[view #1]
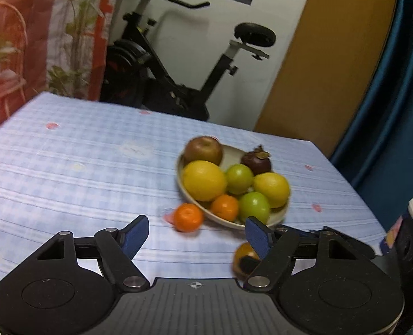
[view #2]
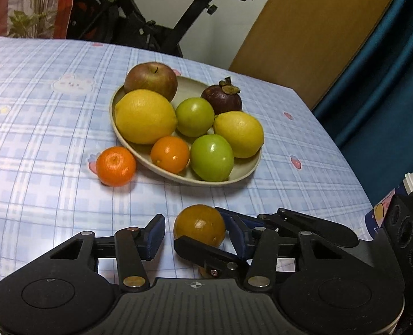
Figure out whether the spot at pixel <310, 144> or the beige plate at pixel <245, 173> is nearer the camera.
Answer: beige plate at pixel <245, 173>
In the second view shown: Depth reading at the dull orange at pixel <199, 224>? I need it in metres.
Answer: 0.142
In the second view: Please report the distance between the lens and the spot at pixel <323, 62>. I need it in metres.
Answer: 0.512
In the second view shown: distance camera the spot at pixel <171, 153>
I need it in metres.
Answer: 0.181
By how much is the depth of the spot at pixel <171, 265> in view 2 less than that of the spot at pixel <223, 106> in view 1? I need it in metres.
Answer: 1.185
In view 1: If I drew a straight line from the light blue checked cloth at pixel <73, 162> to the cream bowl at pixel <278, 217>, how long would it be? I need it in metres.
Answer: 0.323
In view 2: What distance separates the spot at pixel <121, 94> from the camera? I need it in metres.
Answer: 0.224
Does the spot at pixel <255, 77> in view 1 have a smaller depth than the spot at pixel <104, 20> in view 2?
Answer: No.
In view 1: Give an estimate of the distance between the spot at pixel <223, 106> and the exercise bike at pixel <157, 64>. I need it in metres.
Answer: 0.523
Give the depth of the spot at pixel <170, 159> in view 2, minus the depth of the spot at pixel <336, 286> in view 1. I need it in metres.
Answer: 0.132
